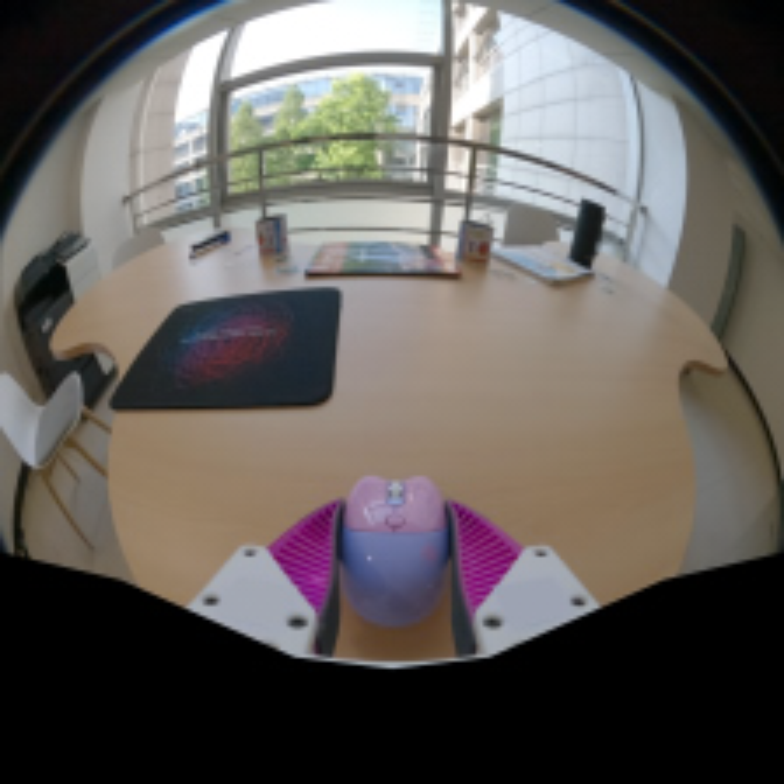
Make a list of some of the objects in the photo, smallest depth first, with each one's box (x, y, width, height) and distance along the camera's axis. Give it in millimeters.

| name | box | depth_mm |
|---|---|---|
| black mouse pad | [112, 287, 228, 123] | 331 |
| book | [304, 242, 158, 34] | 557 |
| book | [494, 245, 101, 39] | 632 |
| white chair | [504, 203, 56, 42] | 1303 |

